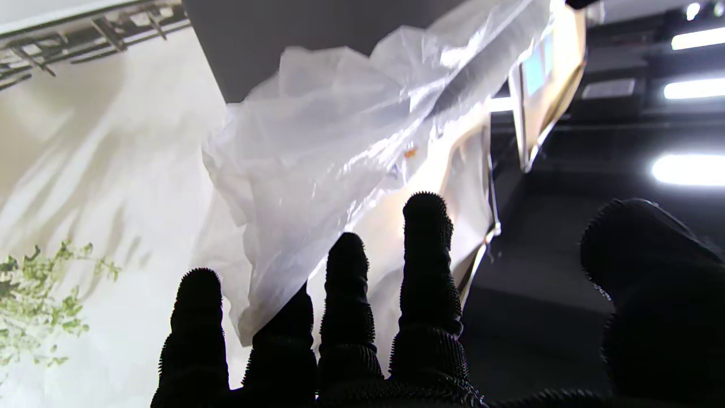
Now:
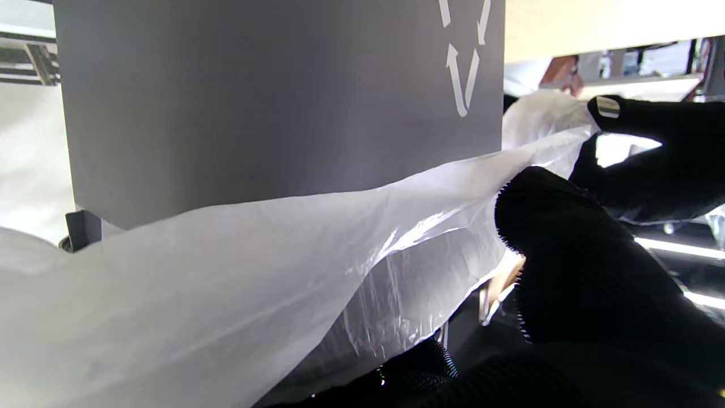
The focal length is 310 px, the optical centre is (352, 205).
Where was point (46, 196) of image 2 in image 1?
[166, 141]
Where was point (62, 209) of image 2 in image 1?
[180, 148]
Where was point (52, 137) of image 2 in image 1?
[147, 94]
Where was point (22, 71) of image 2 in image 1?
[101, 45]
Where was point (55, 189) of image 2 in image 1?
[169, 134]
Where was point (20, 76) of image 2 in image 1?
[101, 50]
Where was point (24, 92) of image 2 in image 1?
[110, 63]
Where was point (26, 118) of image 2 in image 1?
[123, 84]
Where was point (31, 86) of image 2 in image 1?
[112, 56]
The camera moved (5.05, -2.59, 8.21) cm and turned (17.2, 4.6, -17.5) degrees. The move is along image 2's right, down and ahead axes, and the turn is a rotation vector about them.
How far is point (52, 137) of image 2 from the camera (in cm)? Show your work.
In image 1: (147, 94)
Lens distortion: small
With the camera's turn undone = (147, 94) rotated by (-17.2, -4.6, 17.5) degrees = (158, 130)
Disparity in x = 158 - 52 = 106 px
Pixels from centre = 158 - 352 = -194 px
Depth = (focal length * move right - pixels from centre * move ahead) / disparity = (310 * 5.05 - (-194) * 8.21) / 106 = (1565.5 - (-1592.74)) / 106 = 3158.24 / 106 = 29.8 cm
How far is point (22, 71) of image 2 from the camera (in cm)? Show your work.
In image 1: (101, 45)
Lens distortion: too large to triangulate
Estimated depth ≈ 27.4 cm
